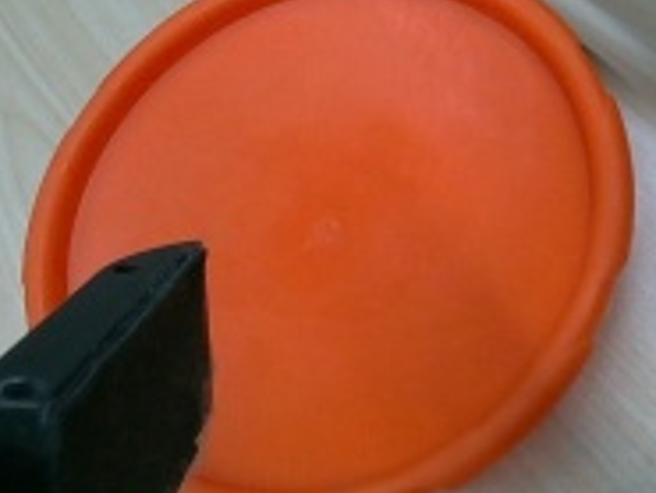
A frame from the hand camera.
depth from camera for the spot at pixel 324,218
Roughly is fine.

About 20 centimetres.

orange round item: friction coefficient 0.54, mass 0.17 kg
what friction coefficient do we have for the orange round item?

The friction coefficient given for the orange round item is 0.54.

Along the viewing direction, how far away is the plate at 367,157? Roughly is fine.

About 20 centimetres.

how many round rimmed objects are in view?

There is one round rimmed object in view.

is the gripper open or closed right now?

I can't tell, since only one black piece shows at the lower left and no opposing finger is visible.

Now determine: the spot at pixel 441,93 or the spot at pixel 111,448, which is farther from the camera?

The spot at pixel 441,93.

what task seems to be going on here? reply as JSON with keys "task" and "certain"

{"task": "possibly reaching for or handling the round orange dish-like object", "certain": false}

